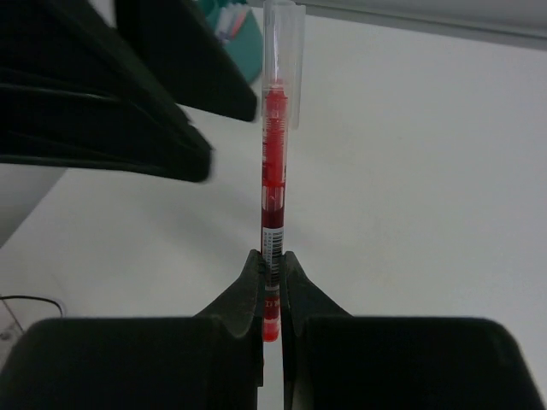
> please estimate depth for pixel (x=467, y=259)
From the viewpoint of this photo, pixel (x=467, y=259) is 344 mm away.
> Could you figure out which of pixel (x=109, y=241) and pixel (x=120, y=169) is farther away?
Of pixel (x=109, y=241) and pixel (x=120, y=169), the one farther from the camera is pixel (x=109, y=241).
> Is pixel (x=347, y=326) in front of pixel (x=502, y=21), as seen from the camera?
yep
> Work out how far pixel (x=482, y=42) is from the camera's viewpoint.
Pixel (x=482, y=42) has a depth from the camera of 456 mm.
